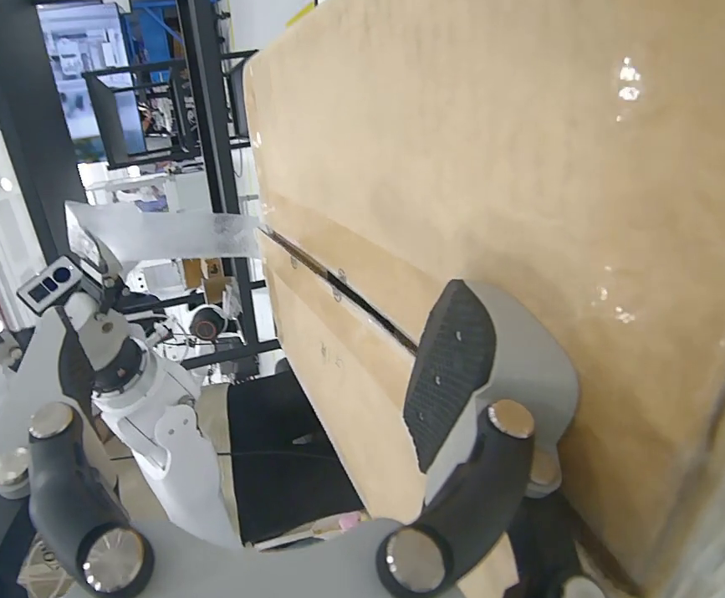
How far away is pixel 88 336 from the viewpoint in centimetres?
31.7

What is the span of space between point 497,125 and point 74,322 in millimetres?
356

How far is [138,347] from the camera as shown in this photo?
37.3cm

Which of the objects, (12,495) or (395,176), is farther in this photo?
(395,176)

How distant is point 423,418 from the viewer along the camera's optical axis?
0.097m

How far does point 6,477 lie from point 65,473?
0.013m

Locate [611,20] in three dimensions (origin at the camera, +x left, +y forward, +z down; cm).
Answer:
(-4.6, 7.5, -5.0)

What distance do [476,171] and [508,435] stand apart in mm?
59

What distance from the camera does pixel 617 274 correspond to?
0.083m

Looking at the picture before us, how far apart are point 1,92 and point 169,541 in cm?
73.3

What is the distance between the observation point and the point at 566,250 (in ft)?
0.284

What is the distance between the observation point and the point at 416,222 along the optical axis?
0.130 metres

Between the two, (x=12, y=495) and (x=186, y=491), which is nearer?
(x=12, y=495)

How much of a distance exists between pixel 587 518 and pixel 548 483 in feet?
0.069

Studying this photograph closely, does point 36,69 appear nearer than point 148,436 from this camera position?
No

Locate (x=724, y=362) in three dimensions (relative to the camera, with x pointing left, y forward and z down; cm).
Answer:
(-5.3, 6.7, 1.0)

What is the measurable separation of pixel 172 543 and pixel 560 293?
0.276 feet

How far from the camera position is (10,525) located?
0.204 feet

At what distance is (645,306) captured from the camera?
0.258ft

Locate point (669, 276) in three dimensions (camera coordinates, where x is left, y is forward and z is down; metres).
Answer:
(-0.052, 0.077, -0.004)

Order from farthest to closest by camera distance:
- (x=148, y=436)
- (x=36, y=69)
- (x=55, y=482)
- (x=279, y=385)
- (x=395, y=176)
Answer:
1. (x=279, y=385)
2. (x=36, y=69)
3. (x=148, y=436)
4. (x=395, y=176)
5. (x=55, y=482)

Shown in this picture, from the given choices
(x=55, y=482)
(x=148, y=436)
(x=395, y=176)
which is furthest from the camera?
(x=148, y=436)

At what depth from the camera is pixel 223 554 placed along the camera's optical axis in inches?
2.41
